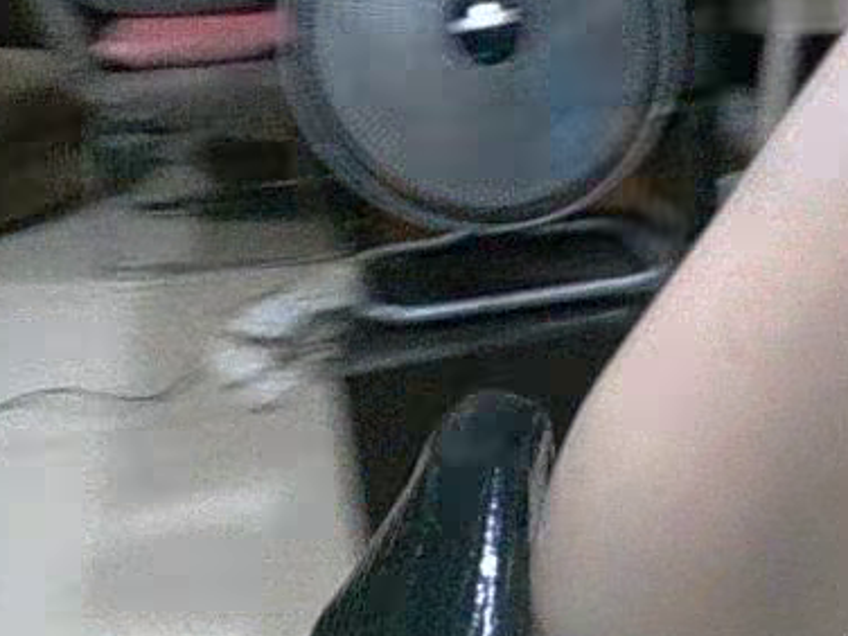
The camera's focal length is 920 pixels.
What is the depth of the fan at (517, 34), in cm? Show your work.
Real size ≈ 41.1 cm
Edges: (296, 34), (686, 34)
Apparent size = 686 − 296 = 390 px
Distance from the camera = focal length × real size ÷ apparent size = 920 × 41.1 ÷ 390 = 97.0 cm
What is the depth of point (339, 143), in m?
0.964
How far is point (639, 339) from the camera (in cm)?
6.7
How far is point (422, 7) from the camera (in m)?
0.951
